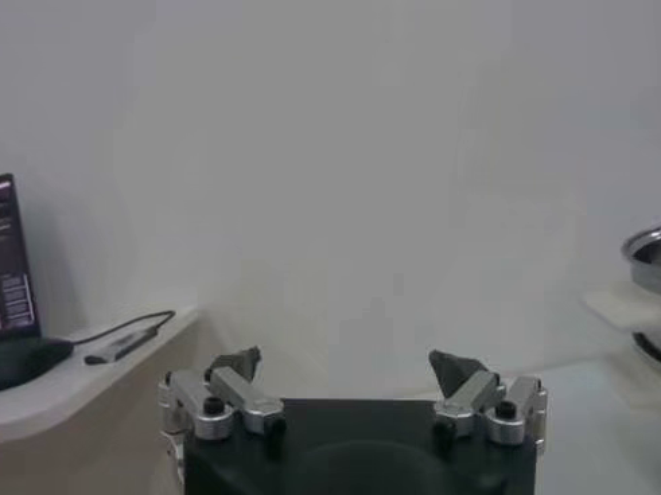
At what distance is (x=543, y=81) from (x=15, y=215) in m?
0.775

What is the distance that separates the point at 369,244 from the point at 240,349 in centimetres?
26.4

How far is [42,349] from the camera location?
49.0cm

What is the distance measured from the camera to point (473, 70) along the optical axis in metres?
0.605

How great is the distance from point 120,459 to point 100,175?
1.576ft

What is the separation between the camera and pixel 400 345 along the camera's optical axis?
0.670 metres

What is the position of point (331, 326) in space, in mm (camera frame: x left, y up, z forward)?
(-2, -120, 679)

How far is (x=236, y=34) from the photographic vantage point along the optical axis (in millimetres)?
635

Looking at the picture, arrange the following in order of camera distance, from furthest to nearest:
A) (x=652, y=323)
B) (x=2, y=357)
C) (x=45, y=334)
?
(x=45, y=334) → (x=2, y=357) → (x=652, y=323)

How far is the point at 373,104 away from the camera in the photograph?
62.6 centimetres

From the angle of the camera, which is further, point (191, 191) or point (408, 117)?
point (191, 191)

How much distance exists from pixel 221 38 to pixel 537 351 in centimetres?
65.0

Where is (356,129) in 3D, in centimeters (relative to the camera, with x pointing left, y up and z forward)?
(-3.6, 16.8, 63.3)

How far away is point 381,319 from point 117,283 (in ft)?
1.391

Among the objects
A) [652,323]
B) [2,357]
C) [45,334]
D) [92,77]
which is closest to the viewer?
[652,323]

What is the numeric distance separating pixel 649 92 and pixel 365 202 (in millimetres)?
405

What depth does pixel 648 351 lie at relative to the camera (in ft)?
1.109

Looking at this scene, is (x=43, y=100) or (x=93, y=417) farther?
(x=93, y=417)

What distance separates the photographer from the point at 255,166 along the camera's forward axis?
65.7 centimetres

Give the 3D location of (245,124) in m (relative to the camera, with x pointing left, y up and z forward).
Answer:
(0.124, 0.181, 0.650)

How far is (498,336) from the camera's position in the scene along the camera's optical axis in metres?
0.652

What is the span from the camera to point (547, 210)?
620mm

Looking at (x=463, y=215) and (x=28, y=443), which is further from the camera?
(x=28, y=443)
